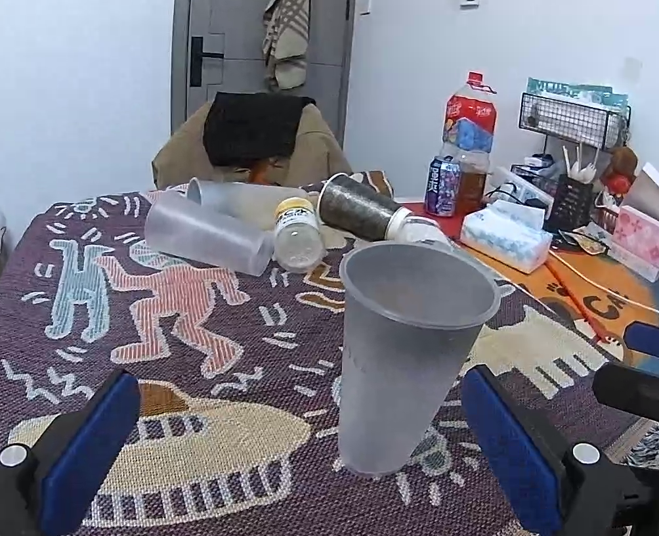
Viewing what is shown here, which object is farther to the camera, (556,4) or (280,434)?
(556,4)

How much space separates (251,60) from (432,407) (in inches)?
73.57

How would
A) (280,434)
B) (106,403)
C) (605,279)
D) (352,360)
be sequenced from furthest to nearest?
(605,279)
(280,434)
(352,360)
(106,403)

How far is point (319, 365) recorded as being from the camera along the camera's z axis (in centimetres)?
36.2

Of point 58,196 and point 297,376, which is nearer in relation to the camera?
point 297,376

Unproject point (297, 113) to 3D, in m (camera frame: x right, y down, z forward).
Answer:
(-0.089, -0.453, 1.123)

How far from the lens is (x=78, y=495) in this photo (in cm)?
6.6

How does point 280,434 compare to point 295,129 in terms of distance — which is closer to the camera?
point 280,434

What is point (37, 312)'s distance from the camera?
352mm

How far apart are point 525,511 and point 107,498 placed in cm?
25.4

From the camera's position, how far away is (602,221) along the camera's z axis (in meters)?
0.77

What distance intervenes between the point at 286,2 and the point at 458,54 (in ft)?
2.67

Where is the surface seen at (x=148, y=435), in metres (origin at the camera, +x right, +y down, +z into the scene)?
(-0.133, 0.127, 0.263)

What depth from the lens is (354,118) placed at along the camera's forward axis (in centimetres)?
198.1

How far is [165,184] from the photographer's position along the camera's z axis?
1154mm

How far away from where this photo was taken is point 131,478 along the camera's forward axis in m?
0.23

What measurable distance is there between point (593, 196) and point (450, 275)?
2.529ft

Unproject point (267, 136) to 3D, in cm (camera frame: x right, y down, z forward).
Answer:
(-17.7, -38.3, 112.5)

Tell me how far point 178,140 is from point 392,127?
3.175 feet

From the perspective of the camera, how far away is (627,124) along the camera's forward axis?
74.8cm

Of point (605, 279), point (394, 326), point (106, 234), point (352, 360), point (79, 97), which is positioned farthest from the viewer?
point (79, 97)

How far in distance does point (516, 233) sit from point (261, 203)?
1.339 feet

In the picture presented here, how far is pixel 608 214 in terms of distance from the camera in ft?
2.47
